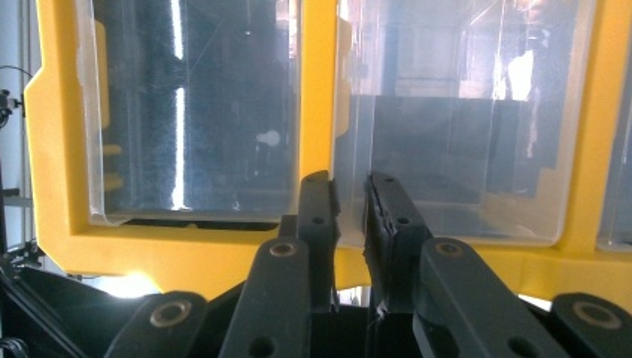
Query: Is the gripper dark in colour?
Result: Yes, the gripper is dark in colour.
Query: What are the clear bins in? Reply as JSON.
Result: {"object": "clear bins", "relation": "in", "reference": "yellow frame"}
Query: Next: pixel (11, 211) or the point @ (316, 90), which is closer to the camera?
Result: The point @ (316, 90).
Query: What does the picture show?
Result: A dark robot gripper is in front of clear plastic bins held in a yellow frame.
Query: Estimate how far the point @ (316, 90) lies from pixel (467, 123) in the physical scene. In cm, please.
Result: 4.9 cm.
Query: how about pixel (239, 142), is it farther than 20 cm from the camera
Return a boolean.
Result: False
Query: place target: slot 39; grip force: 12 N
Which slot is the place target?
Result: The place target is slot 39.
